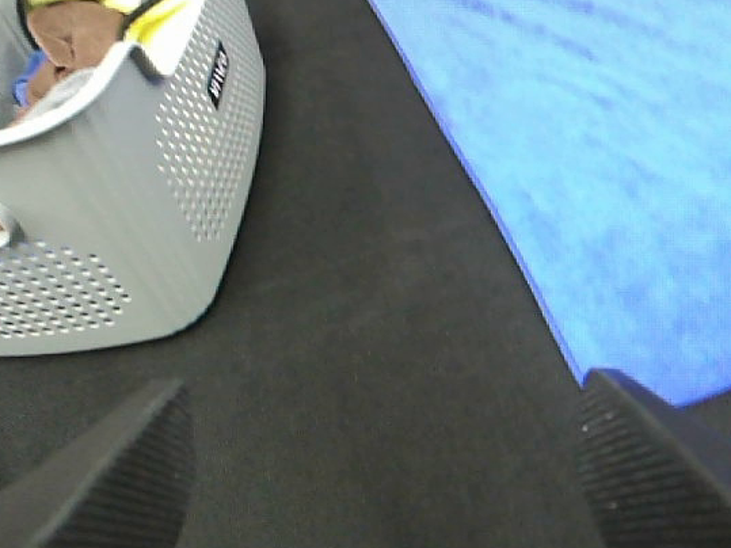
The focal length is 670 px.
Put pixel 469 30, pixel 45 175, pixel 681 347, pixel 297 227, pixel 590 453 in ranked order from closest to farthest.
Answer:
1. pixel 590 453
2. pixel 45 175
3. pixel 681 347
4. pixel 297 227
5. pixel 469 30

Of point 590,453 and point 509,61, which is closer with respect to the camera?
point 590,453

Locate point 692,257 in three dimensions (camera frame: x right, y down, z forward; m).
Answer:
(0.212, -0.011, 0.433)

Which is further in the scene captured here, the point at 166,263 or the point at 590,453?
the point at 166,263

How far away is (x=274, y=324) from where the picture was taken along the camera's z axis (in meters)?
0.46

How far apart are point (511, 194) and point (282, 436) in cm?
23.9

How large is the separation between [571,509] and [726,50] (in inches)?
16.45

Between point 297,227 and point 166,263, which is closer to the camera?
point 166,263

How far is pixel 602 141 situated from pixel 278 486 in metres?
0.34

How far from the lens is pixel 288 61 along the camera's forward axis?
0.65 meters

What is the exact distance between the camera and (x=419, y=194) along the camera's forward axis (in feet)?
1.68

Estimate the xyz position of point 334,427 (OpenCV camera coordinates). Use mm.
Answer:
(-18, 91, 401)

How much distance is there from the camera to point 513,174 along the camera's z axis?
50.7cm

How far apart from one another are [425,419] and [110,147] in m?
0.23

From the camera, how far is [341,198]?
0.52 metres

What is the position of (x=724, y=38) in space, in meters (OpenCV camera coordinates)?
(0.307, -0.201, 0.564)

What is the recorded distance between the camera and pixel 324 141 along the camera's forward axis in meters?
0.57

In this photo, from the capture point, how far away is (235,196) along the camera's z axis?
0.50m

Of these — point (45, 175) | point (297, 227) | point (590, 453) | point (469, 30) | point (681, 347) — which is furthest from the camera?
point (469, 30)

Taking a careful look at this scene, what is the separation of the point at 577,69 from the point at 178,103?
1.137 feet

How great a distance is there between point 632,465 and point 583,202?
403mm

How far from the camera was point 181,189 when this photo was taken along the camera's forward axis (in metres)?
0.41

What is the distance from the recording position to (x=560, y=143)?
0.52 meters
